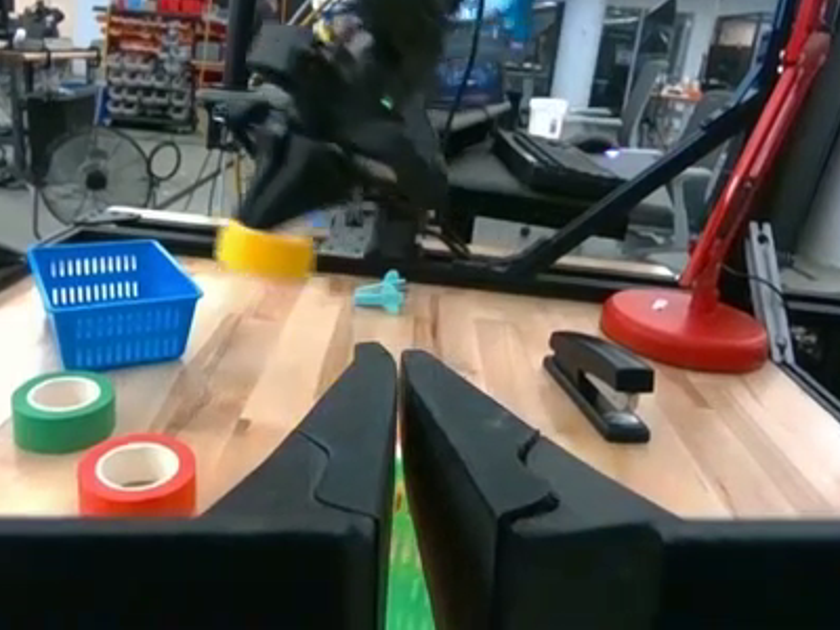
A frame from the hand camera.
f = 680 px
Does dragging the green tape roll located at [61, 400] leftward take it away from the middle of the image? yes
Which way does the blue basket located at [122, 316] travel if it's shoved inward, toward the photo's middle, right or left? right
Would turning the camera left swing it toward or away from the stapler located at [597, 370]? away from
Is the left half of the image free of the orange-red tape roll located at [135, 471]? no
If the stapler were pushed straight toward the orange-red tape roll located at [135, 471], which way would it move from the camera's view, right or left? left
If the photo is revealed on screen with an upward wipe, which of the orange-red tape roll located at [135, 471] or the stapler shows up first? the orange-red tape roll
